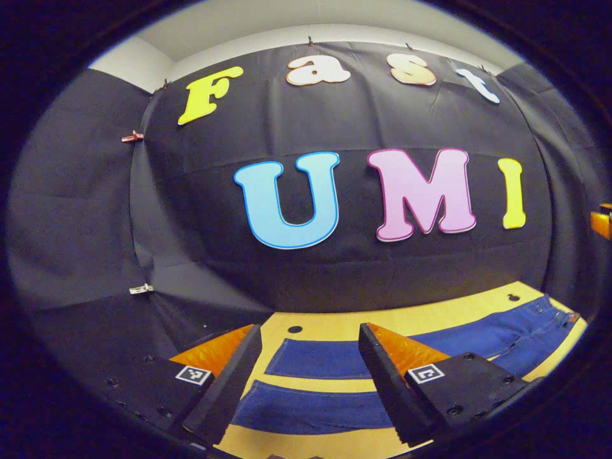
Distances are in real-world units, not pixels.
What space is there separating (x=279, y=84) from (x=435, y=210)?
0.84 m

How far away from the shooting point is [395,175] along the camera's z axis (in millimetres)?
599

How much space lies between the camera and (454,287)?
2.049 ft

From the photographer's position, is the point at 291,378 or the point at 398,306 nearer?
the point at 291,378

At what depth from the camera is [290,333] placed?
2.088 ft

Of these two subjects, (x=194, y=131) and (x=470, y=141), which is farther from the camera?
(x=194, y=131)

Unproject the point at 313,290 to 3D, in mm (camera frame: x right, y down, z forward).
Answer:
(30, 261, 738)

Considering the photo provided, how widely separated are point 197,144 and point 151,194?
32.4 cm

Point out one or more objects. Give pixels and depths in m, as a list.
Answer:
- light wooden tabletop (336, 326): 0.654 m

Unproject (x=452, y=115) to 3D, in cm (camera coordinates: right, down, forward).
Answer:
(59.6, -53.6, 54.6)

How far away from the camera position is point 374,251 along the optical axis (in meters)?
0.65

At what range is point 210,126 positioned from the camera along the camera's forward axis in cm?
69.0

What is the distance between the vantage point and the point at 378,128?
614 mm

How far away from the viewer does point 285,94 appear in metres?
0.66

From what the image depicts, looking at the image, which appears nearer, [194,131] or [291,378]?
[291,378]

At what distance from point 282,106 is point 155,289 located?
0.95 meters

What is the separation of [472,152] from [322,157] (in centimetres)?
60.0

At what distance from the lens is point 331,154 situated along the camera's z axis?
2.086 feet
